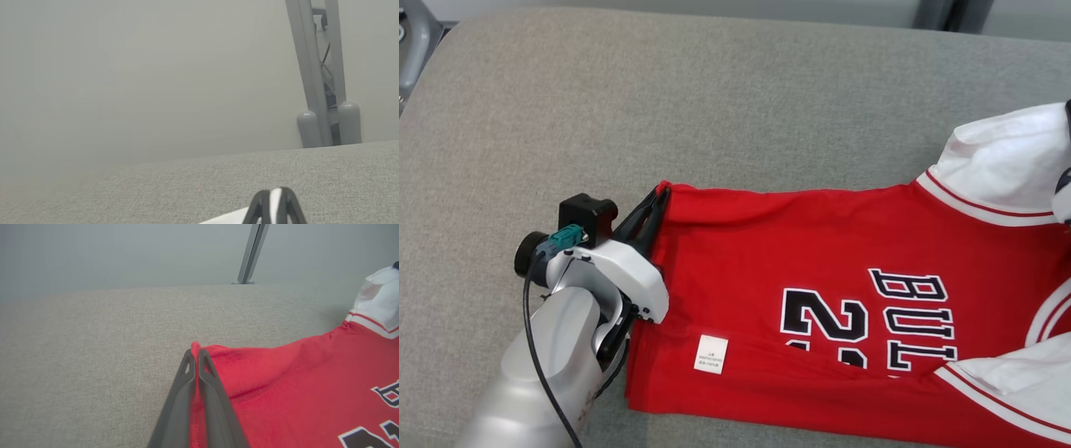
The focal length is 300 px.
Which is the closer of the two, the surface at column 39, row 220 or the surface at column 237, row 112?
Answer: The surface at column 39, row 220
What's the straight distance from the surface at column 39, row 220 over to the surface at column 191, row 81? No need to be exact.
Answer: 32 centimeters
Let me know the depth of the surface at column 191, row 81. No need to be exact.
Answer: 56 centimeters
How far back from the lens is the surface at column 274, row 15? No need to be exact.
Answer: 46 centimeters
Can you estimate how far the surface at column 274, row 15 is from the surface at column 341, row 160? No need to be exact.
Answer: 29 centimeters
